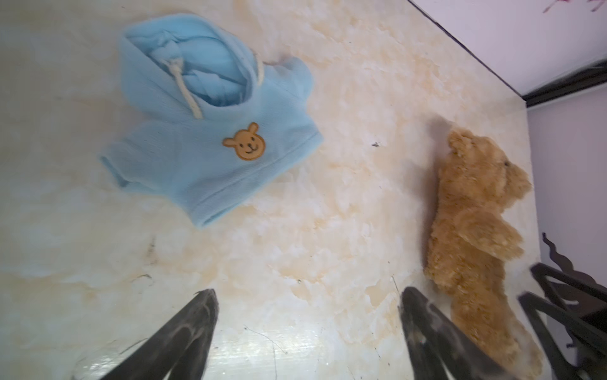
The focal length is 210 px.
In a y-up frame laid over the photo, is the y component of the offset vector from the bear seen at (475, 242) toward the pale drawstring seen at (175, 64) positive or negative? positive
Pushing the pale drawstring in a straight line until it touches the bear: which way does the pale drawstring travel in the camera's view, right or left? right
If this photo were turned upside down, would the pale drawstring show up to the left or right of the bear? right
